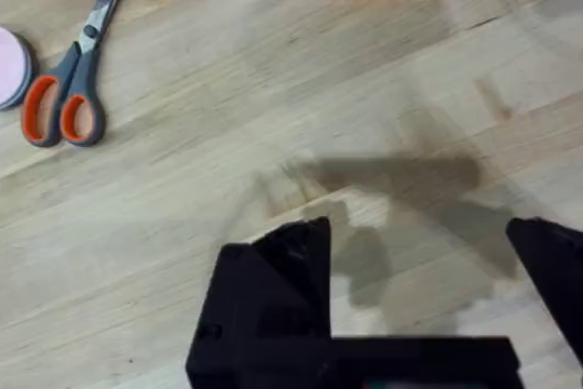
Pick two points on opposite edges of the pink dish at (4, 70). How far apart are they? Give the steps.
Real span ≈ 6.8 cm
Edges: (13, 32), (13, 106)
Span in the image = 106 - 32 = 74 px
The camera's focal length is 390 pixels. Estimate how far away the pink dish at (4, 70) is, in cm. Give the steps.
Distance = focal length × real span / span in the image = 390 × 6.8 / 74 = 35.8 cm
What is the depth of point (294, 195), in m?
0.366
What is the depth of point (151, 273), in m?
0.374
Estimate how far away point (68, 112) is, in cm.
37.3
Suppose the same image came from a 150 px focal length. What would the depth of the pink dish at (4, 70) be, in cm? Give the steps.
Distance = focal length × real span / span in the image = 150 × 6.8 / 74 = 13.8 cm
